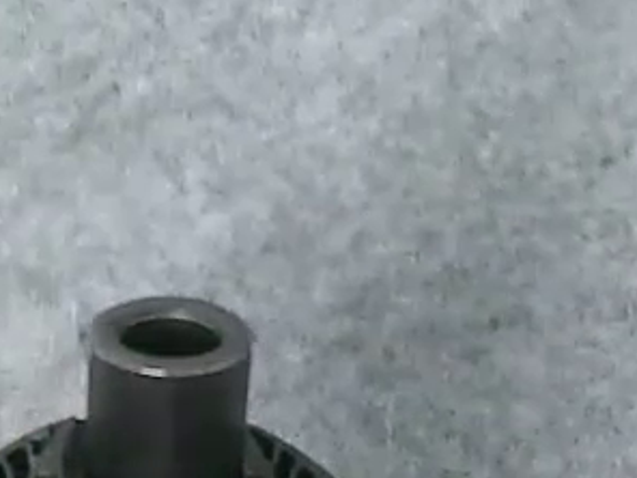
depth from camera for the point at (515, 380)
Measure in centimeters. Somewhere near 24.2cm.
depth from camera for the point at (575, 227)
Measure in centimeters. Somewhere near 26.0cm.
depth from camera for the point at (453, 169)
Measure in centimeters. Somewhere near 27.3cm.
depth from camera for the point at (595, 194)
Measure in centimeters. Somewhere near 26.4cm.
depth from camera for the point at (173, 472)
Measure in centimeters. Somewhere near 11.3cm.
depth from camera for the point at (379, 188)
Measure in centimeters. Somewhere near 27.3cm.
